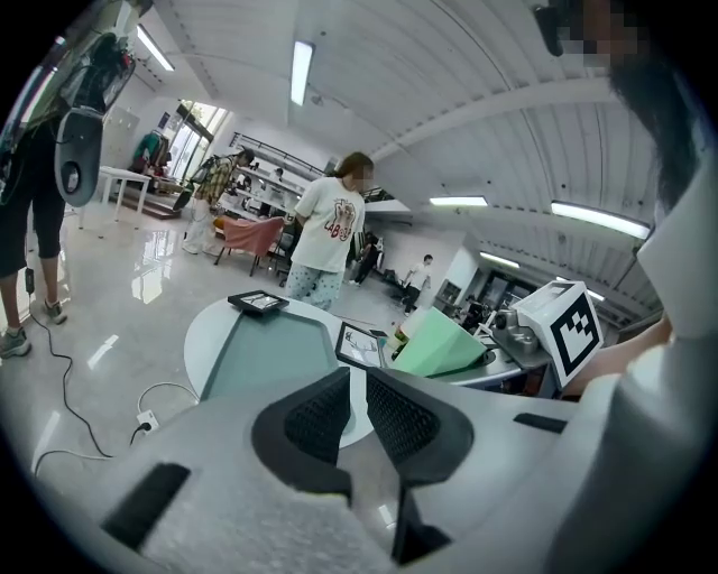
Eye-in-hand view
What's the range from the camera to the cup at pixel (396,341)? Round it.
4 feet

What's the range from the camera to the grey-green tray at pixel (264,352)? Round it.
1 foot

What's the range from the camera to point (233,149)? Round it.
8 feet

What's the range from the camera to point (309,138)? Round it.
10 feet

What's the range from the camera to point (434,243)? Round it.
16 feet

What's the range from the camera to point (507,250)? Round it.
12 feet

